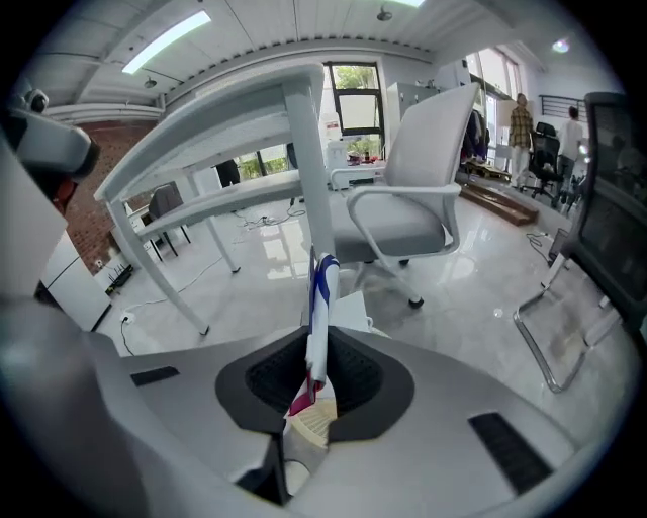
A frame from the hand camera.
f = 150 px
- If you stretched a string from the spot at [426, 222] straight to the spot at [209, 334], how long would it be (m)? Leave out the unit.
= 1.06
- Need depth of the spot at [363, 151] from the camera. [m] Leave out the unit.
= 2.91
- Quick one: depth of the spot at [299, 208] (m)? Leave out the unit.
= 2.08
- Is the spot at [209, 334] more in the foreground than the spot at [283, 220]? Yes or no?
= yes
